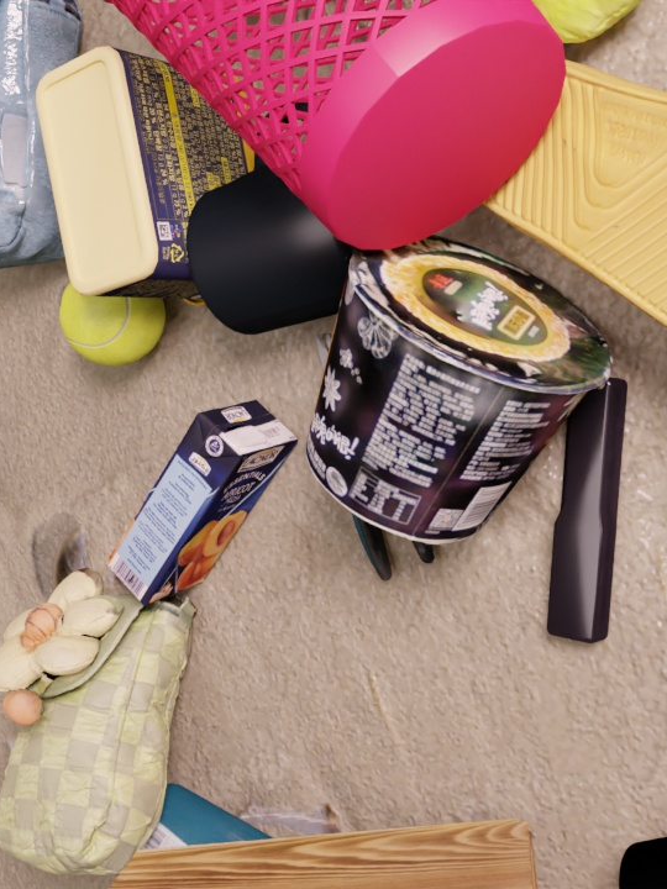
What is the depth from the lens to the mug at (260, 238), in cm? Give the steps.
Opposite edges: (208, 191), (333, 315)
True span across the view: about 9.7 cm
Span in the image = sqrt((333 - 208)^2 + (315 - 191)^2) = 176 px
Focal length: about 1130 px
Depth = focal length * true span / span in the image = 1130 * 9.7 / 176 = 62.3 cm
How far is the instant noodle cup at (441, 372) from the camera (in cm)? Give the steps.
Opposite edges: (531, 273), (334, 499)
True span across the view: about 14.9 cm
Span in the image = sqrt((531 - 334)^2 + (499 - 273)^2) = 300 px
Depth = focal length * true span / span in the image = 1130 * 14.9 / 300 = 56.1 cm
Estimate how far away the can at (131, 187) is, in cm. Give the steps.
Opposite edges: (143, 55), (143, 296)
True span across the view: about 14.1 cm
Span in the image = 296 - 55 = 241 px
Depth = focal length * true span / span in the image = 1130 * 14.1 / 241 = 66.1 cm
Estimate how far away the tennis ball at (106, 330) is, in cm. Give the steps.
Opposite edges: (59, 323), (165, 323)
True span across the view: about 6.7 cm
Span in the image = 165 - 59 = 106 px
Depth = focal length * true span / span in the image = 1130 * 6.7 / 106 = 71.4 cm
